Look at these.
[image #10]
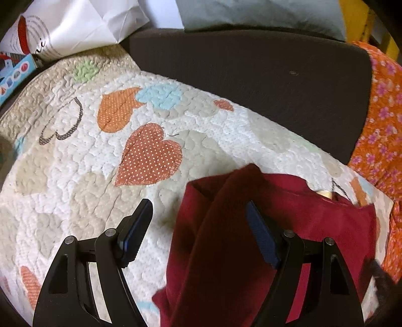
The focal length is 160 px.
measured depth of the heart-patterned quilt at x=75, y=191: 15.8cm
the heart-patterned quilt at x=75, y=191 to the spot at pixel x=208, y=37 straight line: 34.9cm
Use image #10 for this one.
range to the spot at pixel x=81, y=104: 21.8cm
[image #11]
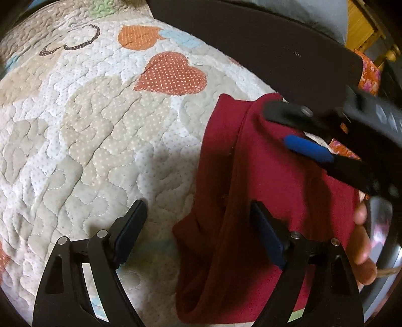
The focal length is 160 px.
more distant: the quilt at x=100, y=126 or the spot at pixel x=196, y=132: The spot at pixel x=196, y=132
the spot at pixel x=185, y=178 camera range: 13.6cm
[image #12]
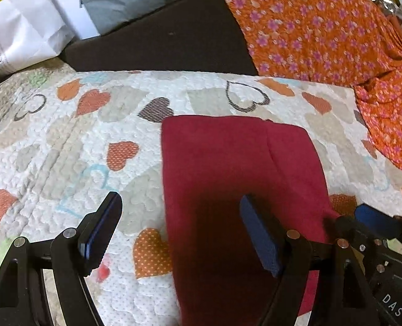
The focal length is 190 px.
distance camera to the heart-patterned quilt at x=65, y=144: 28.5cm
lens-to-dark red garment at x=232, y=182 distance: 19.2cm
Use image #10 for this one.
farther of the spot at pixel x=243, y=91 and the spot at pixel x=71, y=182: The spot at pixel x=243, y=91
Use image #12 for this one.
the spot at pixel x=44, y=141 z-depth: 27.8cm
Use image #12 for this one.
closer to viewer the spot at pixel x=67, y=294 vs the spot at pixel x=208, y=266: The spot at pixel x=67, y=294
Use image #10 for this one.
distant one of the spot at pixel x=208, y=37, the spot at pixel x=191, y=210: The spot at pixel x=208, y=37
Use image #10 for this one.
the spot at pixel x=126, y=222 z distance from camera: 8.1cm
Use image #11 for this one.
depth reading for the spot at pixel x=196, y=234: 10.8cm
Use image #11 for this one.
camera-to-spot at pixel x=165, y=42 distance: 18.8cm
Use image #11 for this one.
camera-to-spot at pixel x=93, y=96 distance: 11.9cm
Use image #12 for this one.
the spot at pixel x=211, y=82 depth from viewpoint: 42.9cm
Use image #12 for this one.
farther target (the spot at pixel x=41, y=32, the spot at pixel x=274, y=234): The spot at pixel x=41, y=32
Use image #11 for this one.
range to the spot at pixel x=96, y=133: 11.2cm
